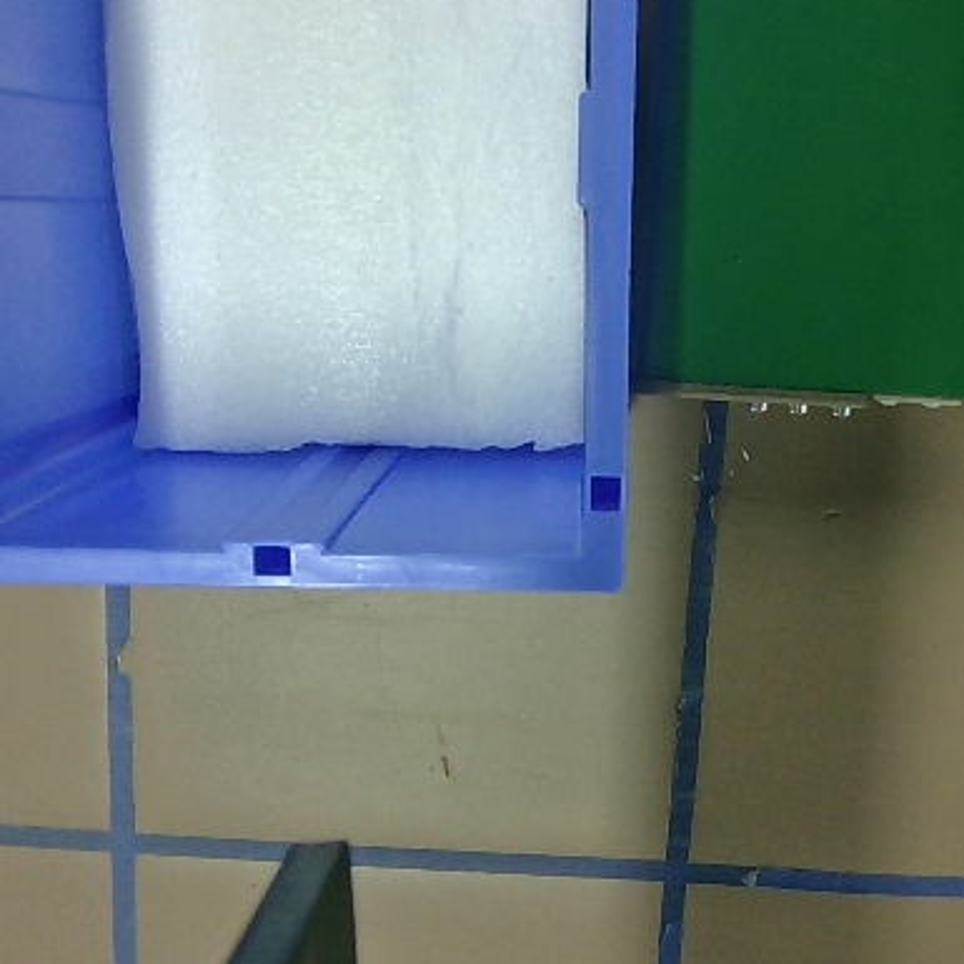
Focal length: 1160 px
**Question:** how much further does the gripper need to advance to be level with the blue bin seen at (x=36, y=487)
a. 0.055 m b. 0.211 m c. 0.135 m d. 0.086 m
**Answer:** b

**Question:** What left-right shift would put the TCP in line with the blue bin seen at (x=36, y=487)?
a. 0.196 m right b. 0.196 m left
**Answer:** b

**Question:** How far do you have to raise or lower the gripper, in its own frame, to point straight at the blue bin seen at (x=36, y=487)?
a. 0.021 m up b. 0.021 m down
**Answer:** a

